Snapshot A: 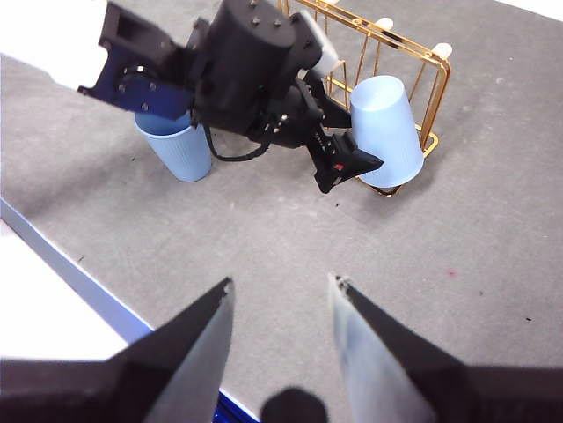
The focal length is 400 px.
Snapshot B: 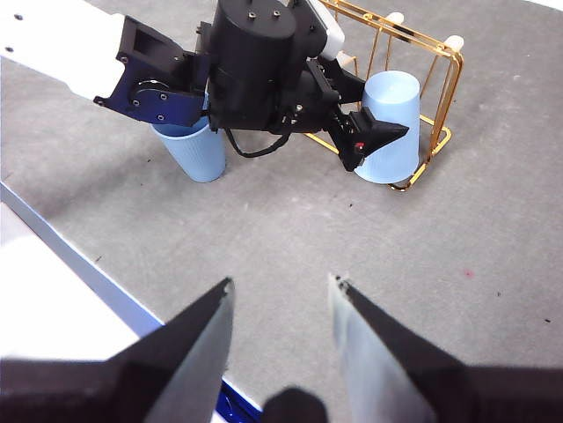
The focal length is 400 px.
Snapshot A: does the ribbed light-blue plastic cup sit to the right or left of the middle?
Right.

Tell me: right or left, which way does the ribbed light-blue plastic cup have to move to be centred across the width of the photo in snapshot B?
Left.

